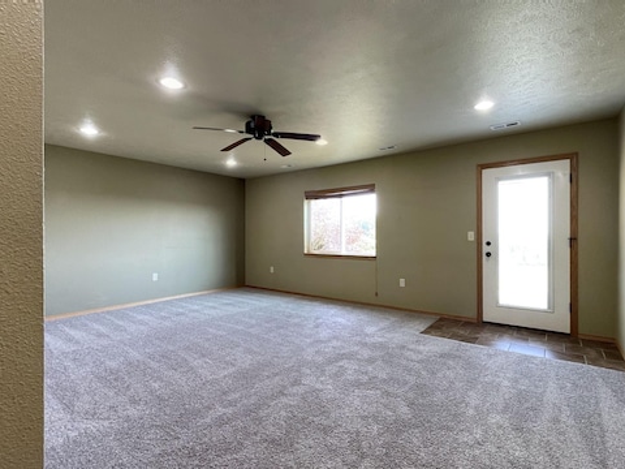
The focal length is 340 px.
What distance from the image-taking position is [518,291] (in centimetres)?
405

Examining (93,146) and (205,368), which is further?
(93,146)

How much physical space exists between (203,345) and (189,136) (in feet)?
7.93

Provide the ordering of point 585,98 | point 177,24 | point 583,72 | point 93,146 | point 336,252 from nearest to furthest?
point 177,24 → point 583,72 → point 585,98 → point 93,146 → point 336,252

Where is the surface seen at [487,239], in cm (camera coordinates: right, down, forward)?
(219, 6, 424)

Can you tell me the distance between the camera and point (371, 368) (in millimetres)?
2874

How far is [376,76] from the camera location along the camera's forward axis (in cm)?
262

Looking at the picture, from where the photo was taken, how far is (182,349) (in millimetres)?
3352

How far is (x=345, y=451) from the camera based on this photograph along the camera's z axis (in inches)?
71.5

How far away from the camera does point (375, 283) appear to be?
5.39 metres

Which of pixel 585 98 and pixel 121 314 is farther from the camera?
pixel 121 314

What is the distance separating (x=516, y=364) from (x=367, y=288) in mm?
2708

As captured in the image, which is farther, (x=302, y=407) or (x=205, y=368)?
(x=205, y=368)

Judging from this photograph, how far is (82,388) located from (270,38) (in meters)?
2.77

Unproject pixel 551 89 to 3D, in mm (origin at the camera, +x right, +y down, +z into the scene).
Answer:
(1994, -1209, 2813)

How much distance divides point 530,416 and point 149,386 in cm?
262

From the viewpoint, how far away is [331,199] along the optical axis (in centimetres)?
610

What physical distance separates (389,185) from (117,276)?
4.38m

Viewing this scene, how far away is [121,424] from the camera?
2.10m

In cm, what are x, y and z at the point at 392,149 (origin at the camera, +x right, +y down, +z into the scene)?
(113, -120, 482)

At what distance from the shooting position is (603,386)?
249cm

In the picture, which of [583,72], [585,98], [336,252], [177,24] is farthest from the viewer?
[336,252]

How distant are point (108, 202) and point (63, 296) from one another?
1441 mm
